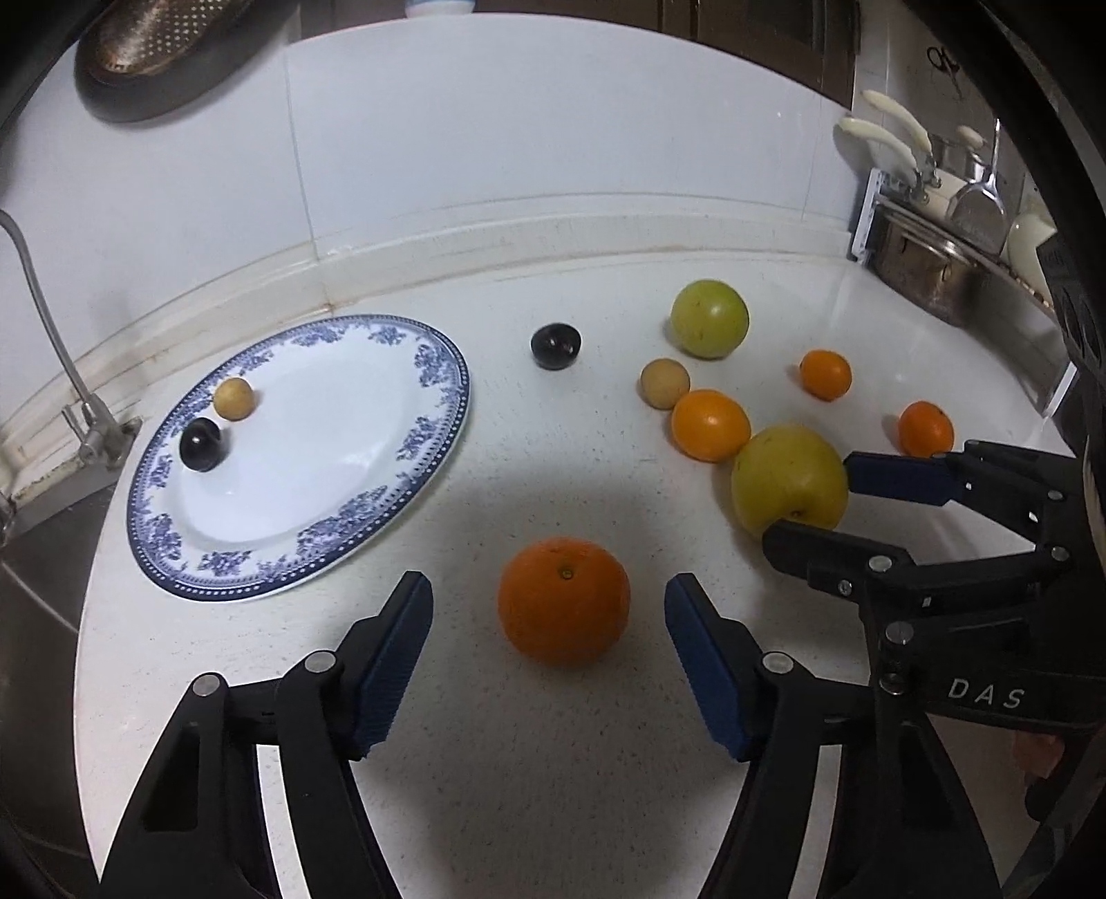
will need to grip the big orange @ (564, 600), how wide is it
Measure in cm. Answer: 3.9
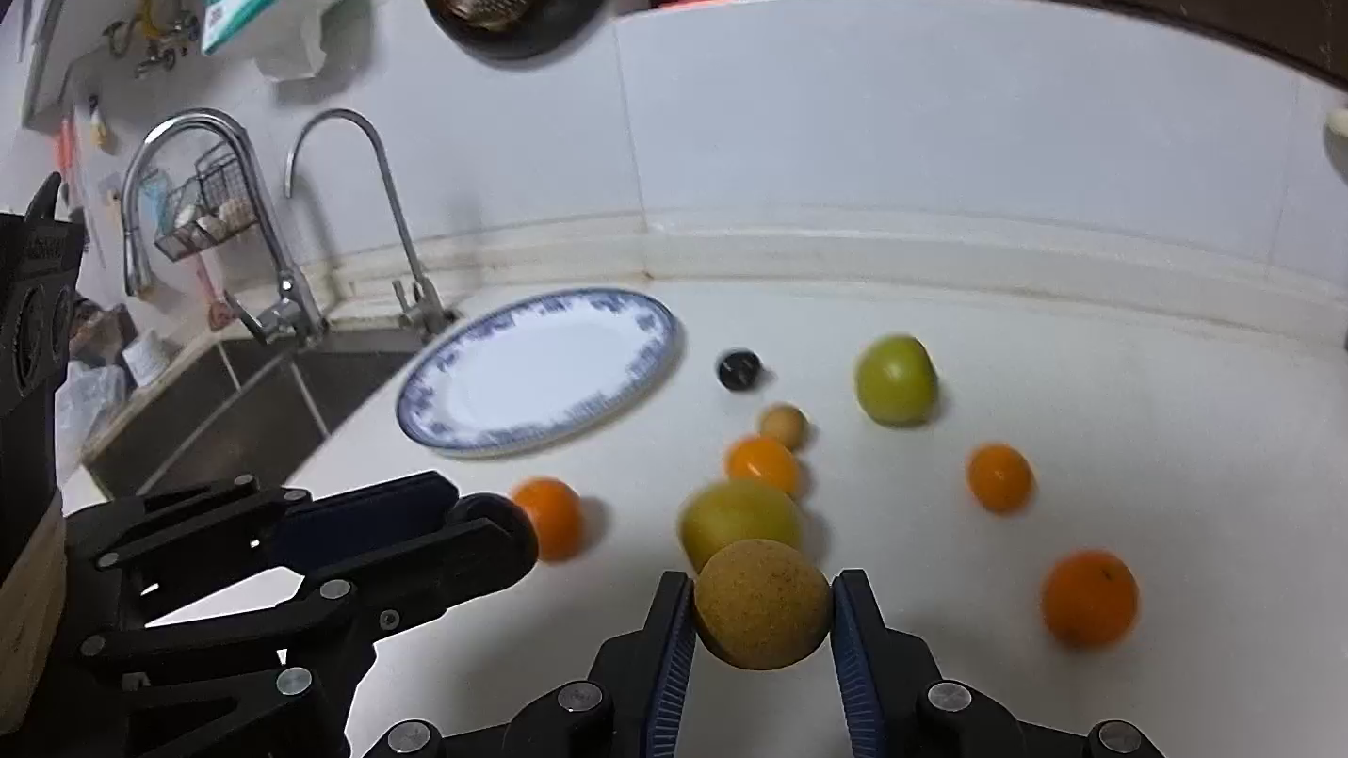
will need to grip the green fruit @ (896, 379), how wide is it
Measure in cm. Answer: 4.7
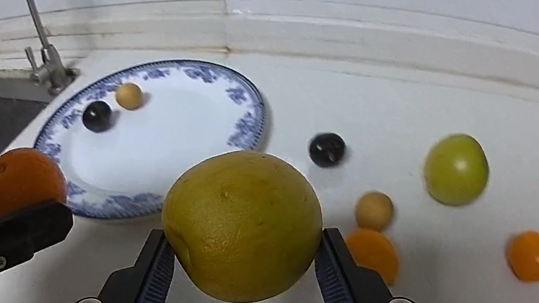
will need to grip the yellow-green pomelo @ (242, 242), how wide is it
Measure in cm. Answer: 4.6
